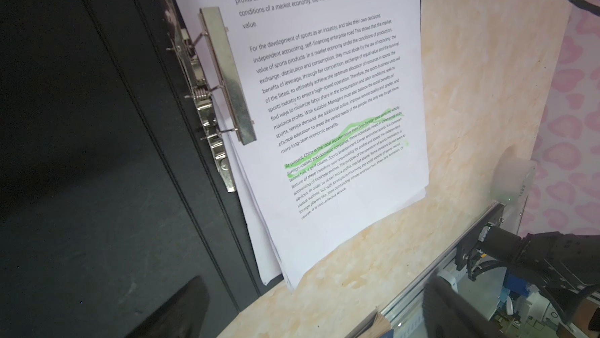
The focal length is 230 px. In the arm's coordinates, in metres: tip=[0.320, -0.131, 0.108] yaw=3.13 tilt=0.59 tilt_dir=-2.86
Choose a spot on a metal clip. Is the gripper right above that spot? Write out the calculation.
Metal clip: at (226, 74)
Spot straight below the gripper: (242, 197)
Gap right in the picture ~ -0.007 m
Gap up in the picture ~ 0.082 m
Picture right, in the arm's axes = (cos(yaw), sin(yaw)) = (cos(3.13), sin(3.13)) = (-1.000, 0.012)
Picture up, in the arm's axes = (-sin(yaw), cos(yaw)) = (-0.012, -1.000)
Move = gap right * picture right + gap up * picture up = -0.007 * (-1.000, 0.012) + 0.082 * (-0.012, -1.000) = (0.006, -0.082) m
Goal = tip + move = (0.320, -0.131) + (0.006, -0.082) = (0.326, -0.213) m
Distance to move = sqrt(0.006**2 + (-0.082)**2) = 0.082 m
Lined up (within 0.02 m)? 0.082 >= 0.02, so no
